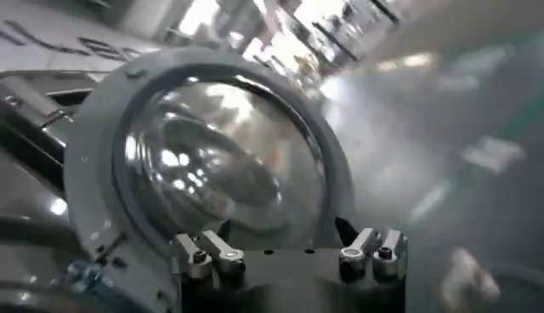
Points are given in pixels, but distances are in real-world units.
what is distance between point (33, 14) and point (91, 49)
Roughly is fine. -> Just about 55 centimetres.
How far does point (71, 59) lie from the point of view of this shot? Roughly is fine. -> Point (71, 59) sits about 268 centimetres away.
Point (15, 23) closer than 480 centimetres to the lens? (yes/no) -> Yes
